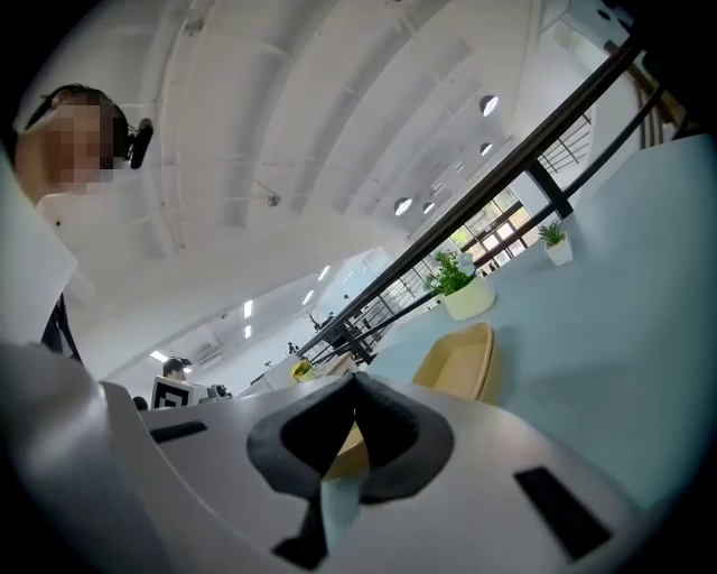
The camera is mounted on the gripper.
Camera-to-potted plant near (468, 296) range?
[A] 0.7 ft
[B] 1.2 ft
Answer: B
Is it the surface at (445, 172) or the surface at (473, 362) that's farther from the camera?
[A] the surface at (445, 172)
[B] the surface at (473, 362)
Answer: A
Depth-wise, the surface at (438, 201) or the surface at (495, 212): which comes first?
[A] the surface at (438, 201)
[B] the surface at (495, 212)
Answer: B
